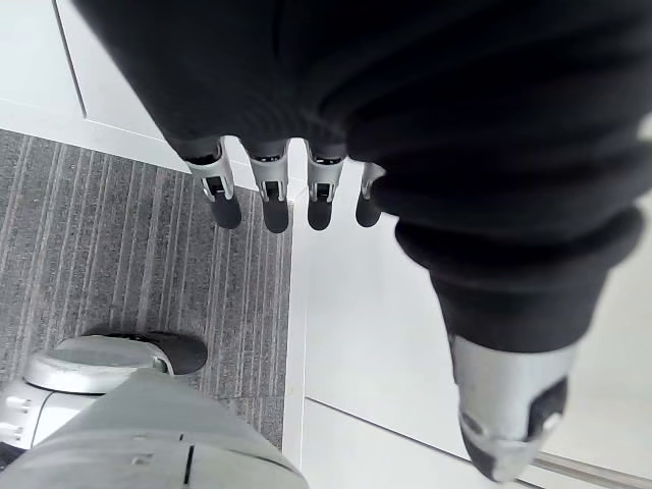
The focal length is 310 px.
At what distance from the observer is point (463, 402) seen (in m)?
0.075

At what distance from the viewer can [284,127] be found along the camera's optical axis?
71 millimetres

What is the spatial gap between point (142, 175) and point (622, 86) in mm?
618

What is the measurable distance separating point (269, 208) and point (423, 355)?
0.254 m

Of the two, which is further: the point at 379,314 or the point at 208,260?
the point at 208,260

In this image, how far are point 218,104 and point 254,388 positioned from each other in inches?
22.53

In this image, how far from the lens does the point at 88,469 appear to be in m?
0.087

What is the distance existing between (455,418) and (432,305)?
4.34 inches

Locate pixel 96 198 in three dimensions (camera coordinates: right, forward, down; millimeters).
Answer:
(-380, 491, -86)

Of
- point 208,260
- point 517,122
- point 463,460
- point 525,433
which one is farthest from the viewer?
point 208,260

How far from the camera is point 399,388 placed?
37.1 cm

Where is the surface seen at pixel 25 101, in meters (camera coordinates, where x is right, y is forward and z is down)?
(-0.454, 0.445, -0.222)

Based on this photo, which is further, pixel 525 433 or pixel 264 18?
pixel 525 433

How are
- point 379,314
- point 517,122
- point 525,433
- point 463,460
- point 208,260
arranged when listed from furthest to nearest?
point 208,260, point 379,314, point 463,460, point 525,433, point 517,122

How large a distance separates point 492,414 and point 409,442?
0.335 meters

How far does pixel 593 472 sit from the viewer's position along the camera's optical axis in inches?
7.34

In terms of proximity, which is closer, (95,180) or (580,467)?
(580,467)

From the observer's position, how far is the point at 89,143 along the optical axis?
0.494 metres

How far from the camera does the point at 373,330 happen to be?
43.6 centimetres

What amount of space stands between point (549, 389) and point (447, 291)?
0.095 ft

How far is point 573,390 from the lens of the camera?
0.205 meters

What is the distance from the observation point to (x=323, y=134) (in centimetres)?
7.0

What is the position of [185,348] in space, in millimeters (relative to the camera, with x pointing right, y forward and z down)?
(-239, 496, 156)
